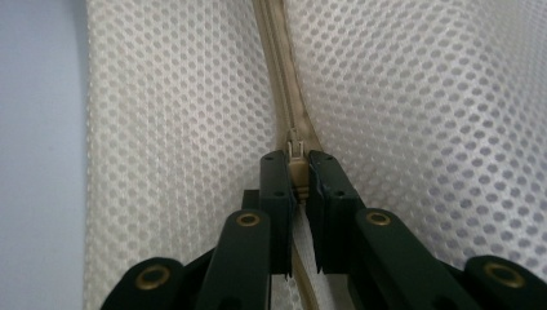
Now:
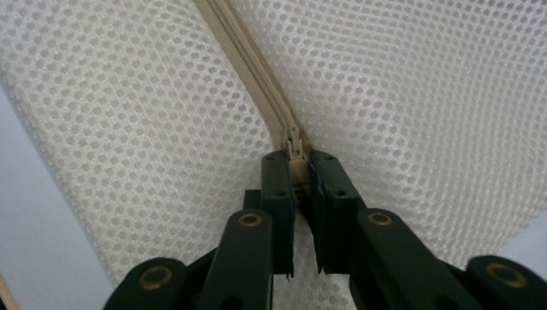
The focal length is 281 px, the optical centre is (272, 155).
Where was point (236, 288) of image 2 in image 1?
on the gripper
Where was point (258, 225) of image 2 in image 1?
on the gripper
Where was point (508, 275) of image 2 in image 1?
on the gripper
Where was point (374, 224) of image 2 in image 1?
on the gripper
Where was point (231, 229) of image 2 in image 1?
on the gripper
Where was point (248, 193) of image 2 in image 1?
on the gripper
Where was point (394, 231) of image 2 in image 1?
on the gripper
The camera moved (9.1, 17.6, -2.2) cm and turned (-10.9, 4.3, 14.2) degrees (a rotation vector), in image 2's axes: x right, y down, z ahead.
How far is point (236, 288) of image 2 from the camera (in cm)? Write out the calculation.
In image 1: it moves with the camera, so can't triangulate
Depth by eye ≈ 4.9 cm
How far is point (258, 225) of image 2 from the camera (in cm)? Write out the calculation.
In image 1: it moves with the camera, so can't triangulate
Depth by eye ≈ 6.6 cm
